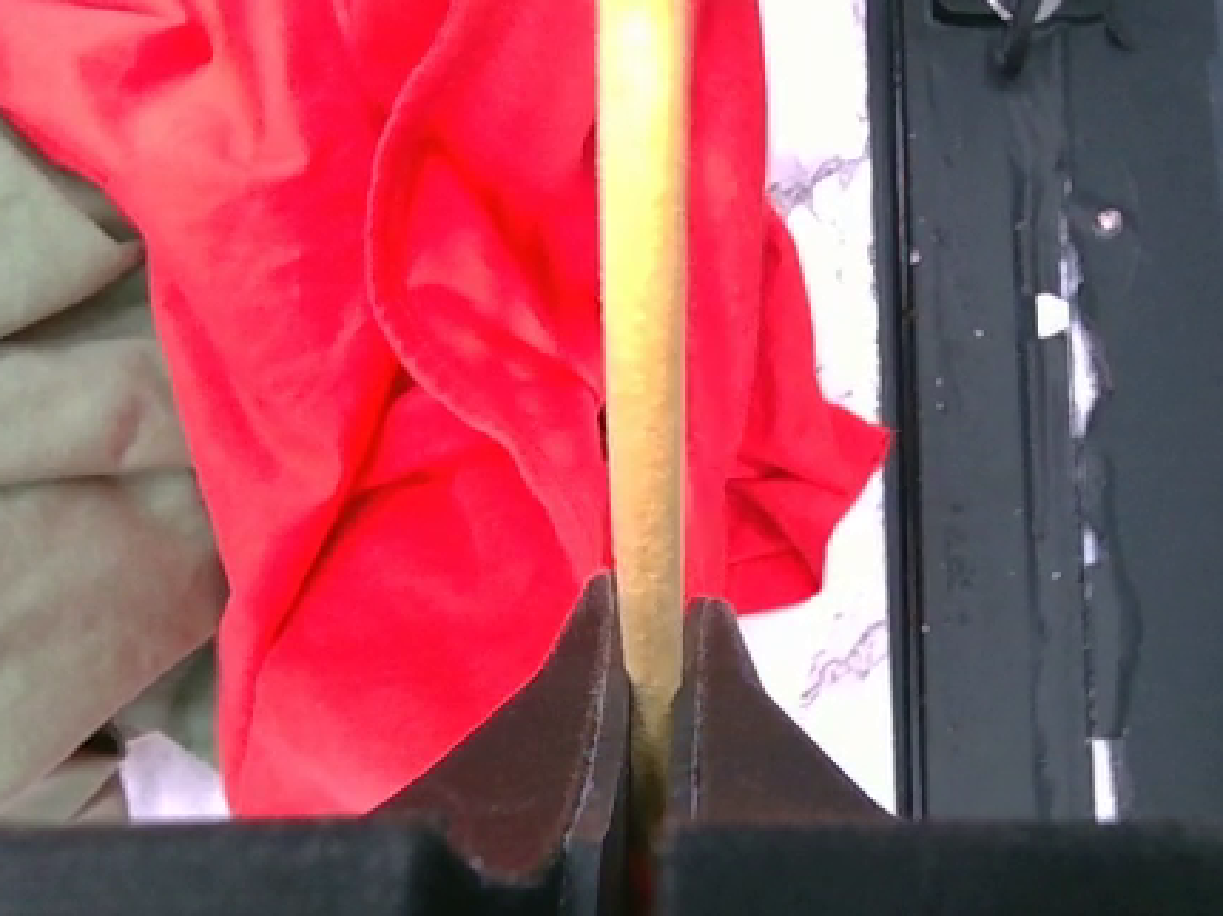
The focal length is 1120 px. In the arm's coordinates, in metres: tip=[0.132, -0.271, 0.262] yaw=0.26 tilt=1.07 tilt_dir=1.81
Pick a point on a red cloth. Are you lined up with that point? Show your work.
Red cloth: at (280, 9)
Where the gripper would land, going straight down: (679, 620)
Gap right in the picture ~ -0.112 m
Gap up in the picture ~ 0.176 m
Picture right, in the arm's axes = (cos(yaw), sin(yaw)) = (cos(0.26), sin(0.26)) = (0.966, 0.257)
Picture up, in the arm's axes = (-sin(yaw), cos(yaw)) = (-0.257, 0.966)
Move = gap right * picture right + gap up * picture up = -0.112 * (0.966, 0.257) + 0.176 * (-0.257, 0.966) = (-0.153, 0.141) m
New position = tip + move = (0.132, -0.271) + (-0.153, 0.141) = (-0.021, -0.130) m
Distance to move = sqrt((-0.153)**2 + 0.141**2) = 0.208 m
Lined up (within 0.02 m)? 0.208 >= 0.02, so no
